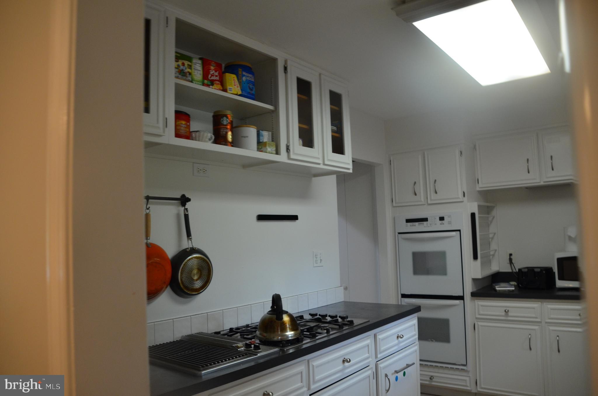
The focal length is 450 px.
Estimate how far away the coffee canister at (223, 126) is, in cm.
230.7
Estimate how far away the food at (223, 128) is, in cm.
230.7
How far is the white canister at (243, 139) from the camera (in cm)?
244.3
